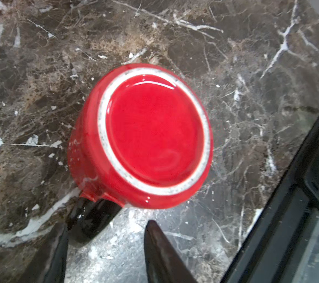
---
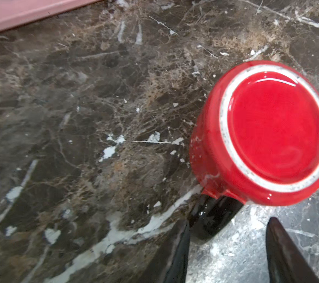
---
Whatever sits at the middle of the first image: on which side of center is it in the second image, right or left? Right.
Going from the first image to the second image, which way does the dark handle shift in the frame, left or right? Right.
